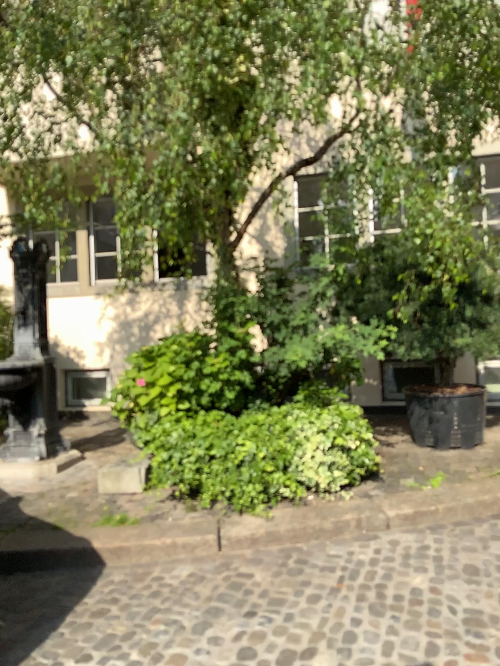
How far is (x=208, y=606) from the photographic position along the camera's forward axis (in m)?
2.69

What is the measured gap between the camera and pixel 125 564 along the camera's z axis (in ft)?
10.6

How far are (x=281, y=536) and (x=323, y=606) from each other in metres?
0.86

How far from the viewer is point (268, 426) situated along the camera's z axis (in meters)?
3.87

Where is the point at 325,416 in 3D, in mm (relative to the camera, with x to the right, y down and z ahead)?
(532, 609, 3895)

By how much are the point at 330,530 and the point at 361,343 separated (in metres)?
1.56

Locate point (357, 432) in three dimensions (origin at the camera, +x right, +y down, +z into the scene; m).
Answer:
(0.78, 0.75, 4.04)

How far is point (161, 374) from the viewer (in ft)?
13.8

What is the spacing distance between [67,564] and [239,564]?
1.07 m

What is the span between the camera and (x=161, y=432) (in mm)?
3938

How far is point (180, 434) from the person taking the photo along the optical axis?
12.7 feet

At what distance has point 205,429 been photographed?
3875 millimetres

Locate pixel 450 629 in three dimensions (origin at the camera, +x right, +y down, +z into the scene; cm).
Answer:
(86, 129, 235)

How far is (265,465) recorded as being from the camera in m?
3.68

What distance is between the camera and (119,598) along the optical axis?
2.82m

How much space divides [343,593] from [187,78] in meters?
2.89
